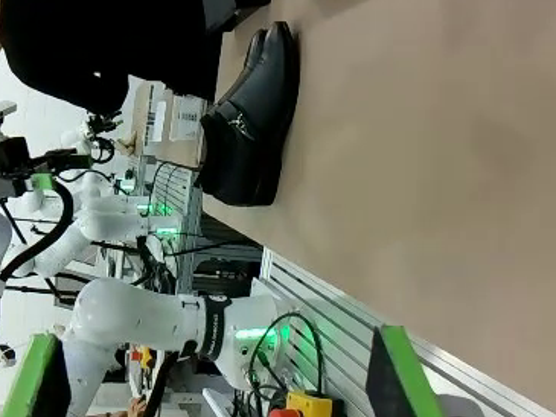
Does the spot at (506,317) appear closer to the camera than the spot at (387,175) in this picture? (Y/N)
Y
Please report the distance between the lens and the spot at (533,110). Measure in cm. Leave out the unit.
34.4
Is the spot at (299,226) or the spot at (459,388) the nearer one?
spot at (459,388)
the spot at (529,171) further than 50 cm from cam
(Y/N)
N
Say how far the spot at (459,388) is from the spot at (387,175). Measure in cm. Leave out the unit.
25.3
